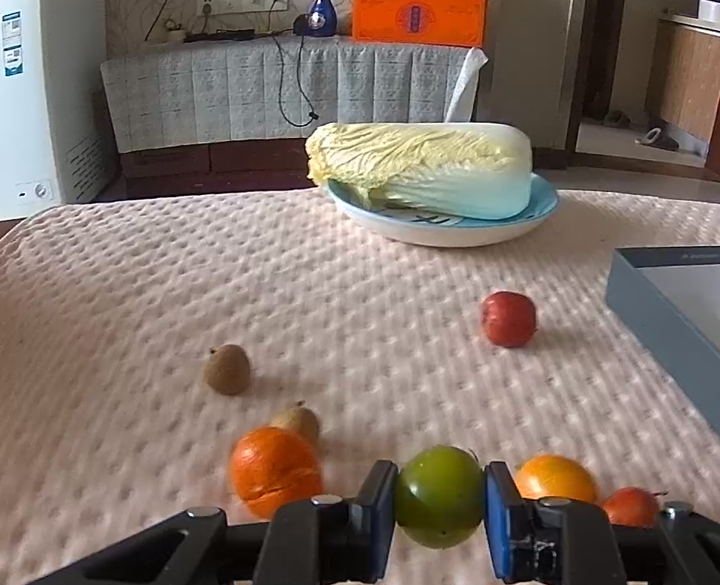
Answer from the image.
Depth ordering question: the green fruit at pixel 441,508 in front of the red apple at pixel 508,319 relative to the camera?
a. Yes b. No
a. Yes
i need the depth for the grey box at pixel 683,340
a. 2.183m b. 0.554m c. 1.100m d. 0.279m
d. 0.279m
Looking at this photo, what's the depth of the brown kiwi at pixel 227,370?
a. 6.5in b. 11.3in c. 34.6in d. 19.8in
b. 11.3in
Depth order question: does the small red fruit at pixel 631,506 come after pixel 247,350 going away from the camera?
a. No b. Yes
a. No
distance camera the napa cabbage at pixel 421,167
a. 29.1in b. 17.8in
b. 17.8in
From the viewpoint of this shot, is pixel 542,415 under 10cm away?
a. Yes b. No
b. No
